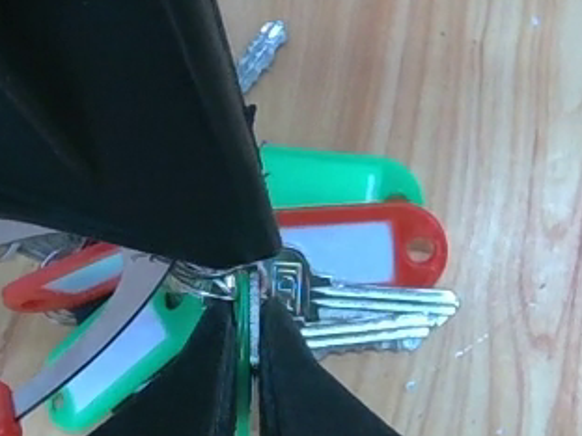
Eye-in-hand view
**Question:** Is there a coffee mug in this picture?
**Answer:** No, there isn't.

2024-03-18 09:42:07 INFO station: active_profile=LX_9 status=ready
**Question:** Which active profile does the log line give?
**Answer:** The active profile is LX_9.

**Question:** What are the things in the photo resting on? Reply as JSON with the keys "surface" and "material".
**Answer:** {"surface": "tabletop or board", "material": "light wood or wood-look"}

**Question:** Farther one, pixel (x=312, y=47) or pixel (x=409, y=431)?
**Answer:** pixel (x=312, y=47)

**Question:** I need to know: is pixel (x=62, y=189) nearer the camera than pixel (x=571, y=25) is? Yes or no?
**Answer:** yes

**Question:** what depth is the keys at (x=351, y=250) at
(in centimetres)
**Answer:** 17.9 centimeters

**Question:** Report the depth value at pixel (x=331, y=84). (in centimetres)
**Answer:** 20.1 centimeters

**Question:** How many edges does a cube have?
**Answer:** Twelve edges

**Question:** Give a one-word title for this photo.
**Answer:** Keys

